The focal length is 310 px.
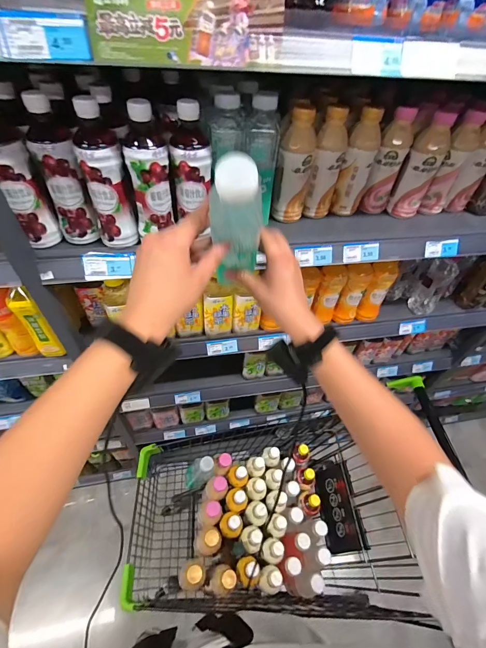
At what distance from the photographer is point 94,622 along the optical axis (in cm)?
117.7

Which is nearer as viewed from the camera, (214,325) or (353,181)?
(353,181)

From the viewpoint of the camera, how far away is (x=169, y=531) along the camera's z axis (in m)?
0.997

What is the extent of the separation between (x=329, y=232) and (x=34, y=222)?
566mm

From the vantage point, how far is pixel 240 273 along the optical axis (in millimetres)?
417

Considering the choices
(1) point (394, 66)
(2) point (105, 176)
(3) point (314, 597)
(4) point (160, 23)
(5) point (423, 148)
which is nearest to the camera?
(4) point (160, 23)

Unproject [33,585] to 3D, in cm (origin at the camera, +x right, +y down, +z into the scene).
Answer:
(-86.4, 107.9, 126.7)

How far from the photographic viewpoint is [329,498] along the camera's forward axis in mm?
976

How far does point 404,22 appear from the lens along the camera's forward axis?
0.387 metres

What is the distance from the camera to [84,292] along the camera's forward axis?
2.227 ft

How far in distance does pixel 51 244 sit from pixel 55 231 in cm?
2.3

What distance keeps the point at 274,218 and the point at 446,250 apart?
384mm

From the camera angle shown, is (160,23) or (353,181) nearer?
(160,23)

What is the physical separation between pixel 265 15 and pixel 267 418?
3.807ft

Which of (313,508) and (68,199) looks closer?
(68,199)

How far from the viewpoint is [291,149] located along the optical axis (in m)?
0.547

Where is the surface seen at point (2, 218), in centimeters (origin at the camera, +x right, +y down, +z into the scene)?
(-35.3, -15.5, 45.0)

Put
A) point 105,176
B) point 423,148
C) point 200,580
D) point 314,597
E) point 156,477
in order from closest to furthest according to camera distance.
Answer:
point 105,176, point 423,148, point 200,580, point 314,597, point 156,477

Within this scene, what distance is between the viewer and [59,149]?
0.446m

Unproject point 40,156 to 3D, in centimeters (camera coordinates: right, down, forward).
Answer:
(-29.3, -24.2, 44.2)

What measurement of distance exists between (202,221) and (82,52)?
0.223m

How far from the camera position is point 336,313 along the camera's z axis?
83.5cm

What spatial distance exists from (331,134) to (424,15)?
0.196 m
